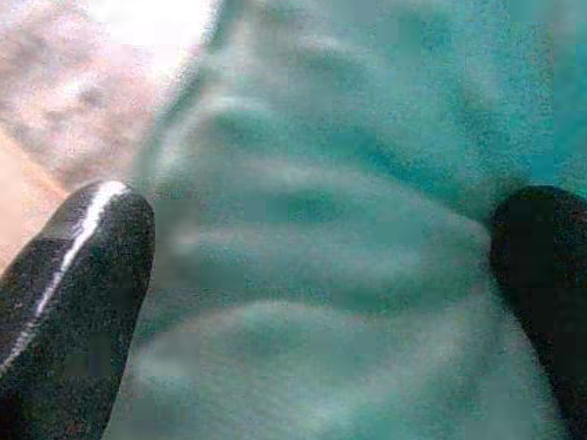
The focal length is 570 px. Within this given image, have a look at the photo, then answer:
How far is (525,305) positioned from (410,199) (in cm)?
2.5

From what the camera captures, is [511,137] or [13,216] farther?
[13,216]

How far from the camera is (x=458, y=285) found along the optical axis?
92 mm

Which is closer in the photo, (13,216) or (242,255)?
(242,255)

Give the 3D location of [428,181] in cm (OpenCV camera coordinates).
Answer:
(2.3, -0.6, 9.5)

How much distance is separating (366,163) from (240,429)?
0.146 feet

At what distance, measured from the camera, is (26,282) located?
0.226 feet

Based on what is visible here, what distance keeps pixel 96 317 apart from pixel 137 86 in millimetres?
562

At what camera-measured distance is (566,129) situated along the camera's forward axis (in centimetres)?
9.5

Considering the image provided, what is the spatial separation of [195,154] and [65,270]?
1.27 inches

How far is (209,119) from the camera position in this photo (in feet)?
0.320

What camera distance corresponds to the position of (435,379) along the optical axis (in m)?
0.080

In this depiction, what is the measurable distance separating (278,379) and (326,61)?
0.052 metres

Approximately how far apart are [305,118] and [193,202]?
23 millimetres

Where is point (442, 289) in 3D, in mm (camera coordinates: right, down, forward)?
(23, 11, 90)

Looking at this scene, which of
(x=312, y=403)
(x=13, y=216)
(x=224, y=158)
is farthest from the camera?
(x=13, y=216)

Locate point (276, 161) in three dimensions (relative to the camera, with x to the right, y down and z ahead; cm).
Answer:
(-0.3, -1.0, 9.2)

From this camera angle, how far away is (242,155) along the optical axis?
0.093 meters

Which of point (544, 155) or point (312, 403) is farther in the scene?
point (544, 155)

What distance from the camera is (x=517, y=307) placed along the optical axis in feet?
0.309

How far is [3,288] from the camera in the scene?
0.232ft

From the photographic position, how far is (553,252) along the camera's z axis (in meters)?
0.085

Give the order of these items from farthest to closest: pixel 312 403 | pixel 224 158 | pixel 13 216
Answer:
pixel 13 216
pixel 224 158
pixel 312 403
